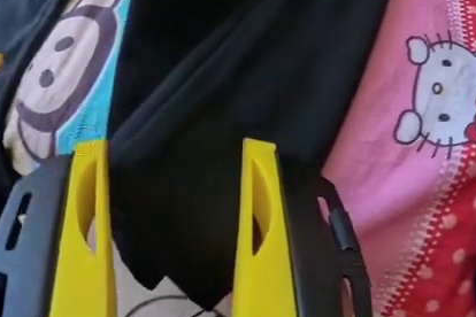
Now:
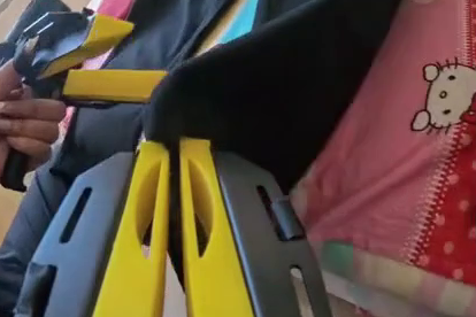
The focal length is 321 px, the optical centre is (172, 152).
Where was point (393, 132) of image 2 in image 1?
[372, 136]
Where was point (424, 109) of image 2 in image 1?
[412, 109]
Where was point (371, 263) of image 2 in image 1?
hidden
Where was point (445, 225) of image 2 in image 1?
[431, 279]
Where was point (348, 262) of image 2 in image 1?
hidden
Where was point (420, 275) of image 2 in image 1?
out of view
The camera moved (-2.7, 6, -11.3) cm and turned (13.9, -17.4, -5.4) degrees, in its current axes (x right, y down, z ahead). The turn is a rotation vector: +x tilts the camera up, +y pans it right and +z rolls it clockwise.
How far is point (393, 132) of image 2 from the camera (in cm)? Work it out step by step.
In image 1: (372, 136)
Lens distortion: too large to triangulate
Depth: about 23.6 cm
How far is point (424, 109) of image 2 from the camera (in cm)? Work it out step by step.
In image 1: (412, 109)
Lens distortion: too large to triangulate
Depth: about 22.5 cm
